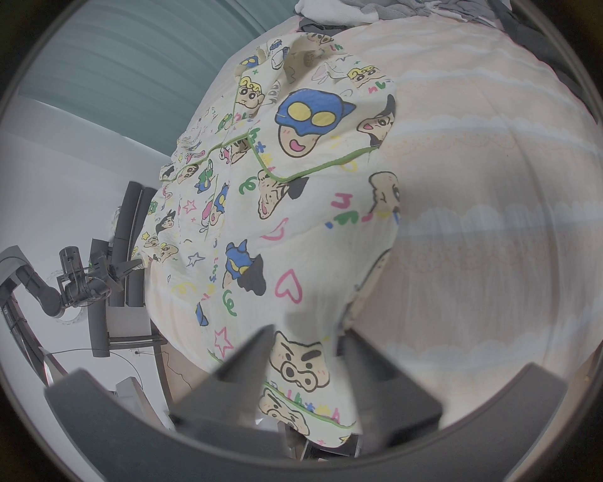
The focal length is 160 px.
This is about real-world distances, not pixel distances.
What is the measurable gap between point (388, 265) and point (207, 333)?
18.5cm

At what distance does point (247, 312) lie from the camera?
0.370ft

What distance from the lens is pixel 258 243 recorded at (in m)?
0.110

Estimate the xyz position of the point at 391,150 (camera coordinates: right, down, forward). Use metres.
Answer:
(0.061, -0.061, 0.092)

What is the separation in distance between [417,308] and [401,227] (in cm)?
4.7

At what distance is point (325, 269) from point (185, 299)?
0.656 feet

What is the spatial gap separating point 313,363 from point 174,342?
0.248m

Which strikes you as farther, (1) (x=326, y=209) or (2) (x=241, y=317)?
(2) (x=241, y=317)

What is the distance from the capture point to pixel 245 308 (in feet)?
0.373

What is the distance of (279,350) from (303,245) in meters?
0.076

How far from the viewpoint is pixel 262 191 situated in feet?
0.413

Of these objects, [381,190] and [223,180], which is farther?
[223,180]

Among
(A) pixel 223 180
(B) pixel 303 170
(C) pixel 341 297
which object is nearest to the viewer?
(C) pixel 341 297

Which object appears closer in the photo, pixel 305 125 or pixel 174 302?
pixel 305 125

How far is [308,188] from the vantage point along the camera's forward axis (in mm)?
99

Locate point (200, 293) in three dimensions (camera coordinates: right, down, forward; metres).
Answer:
(-0.109, 0.056, 0.153)

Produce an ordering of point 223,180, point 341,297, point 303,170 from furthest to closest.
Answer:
point 223,180
point 303,170
point 341,297

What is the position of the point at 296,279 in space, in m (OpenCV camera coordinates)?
(-0.003, 0.022, 0.090)

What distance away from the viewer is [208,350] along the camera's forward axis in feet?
0.483

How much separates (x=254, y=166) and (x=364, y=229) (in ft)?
0.359

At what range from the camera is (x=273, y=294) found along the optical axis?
0.100 meters

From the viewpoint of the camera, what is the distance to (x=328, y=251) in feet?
0.287

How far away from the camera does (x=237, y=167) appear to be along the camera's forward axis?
14.2cm
